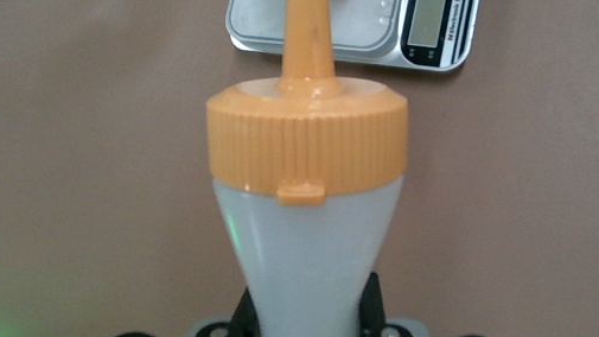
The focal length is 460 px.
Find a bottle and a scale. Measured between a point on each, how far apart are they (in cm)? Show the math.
Bottle: at (306, 142), depth ≈ 9.8 cm
Scale: at (407, 14), depth ≈ 34.3 cm
Difference across the image ≈ 10.5 cm
Depth difference = 34.3 - 9.8 = 24.5 cm
Distance = √(difference across the image² + depth difference²) = √(10.5² + 24.5²) = 26.7 cm
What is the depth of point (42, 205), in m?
0.464
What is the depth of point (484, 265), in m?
0.316
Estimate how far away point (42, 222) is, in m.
0.461
